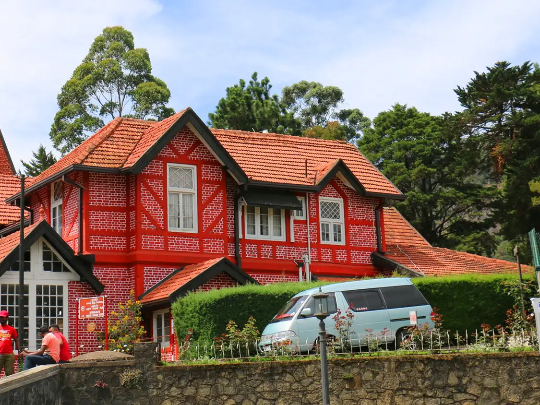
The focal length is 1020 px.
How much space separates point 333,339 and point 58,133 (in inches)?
1512

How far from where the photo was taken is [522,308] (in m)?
23.2

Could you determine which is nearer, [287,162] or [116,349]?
[116,349]

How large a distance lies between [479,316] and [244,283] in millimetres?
6484

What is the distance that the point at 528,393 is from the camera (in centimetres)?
1850

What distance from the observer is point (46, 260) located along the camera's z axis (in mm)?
27156

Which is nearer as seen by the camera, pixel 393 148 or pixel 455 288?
pixel 455 288

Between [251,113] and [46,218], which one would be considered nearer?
[46,218]

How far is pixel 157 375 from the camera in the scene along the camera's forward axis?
734 inches

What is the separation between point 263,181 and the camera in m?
30.7

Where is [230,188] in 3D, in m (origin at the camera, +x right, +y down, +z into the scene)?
(-1.19, -0.42, 30.37)

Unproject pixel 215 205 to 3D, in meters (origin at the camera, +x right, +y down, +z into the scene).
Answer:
(-1.60, 0.09, 29.79)

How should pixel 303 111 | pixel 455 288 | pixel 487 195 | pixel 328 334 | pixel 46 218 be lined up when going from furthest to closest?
pixel 303 111
pixel 487 195
pixel 46 218
pixel 455 288
pixel 328 334

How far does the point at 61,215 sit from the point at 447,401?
589 inches

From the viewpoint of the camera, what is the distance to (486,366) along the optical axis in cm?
1866

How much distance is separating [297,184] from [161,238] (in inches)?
198

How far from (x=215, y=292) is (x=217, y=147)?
23.4 ft

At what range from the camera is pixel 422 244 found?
119 feet

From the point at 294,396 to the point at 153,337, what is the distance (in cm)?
972

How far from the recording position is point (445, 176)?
51266mm

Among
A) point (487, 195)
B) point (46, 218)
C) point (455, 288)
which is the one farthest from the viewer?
point (487, 195)

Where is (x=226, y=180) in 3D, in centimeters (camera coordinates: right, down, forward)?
(-130, -66, 3022)

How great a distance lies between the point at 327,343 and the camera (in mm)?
20009
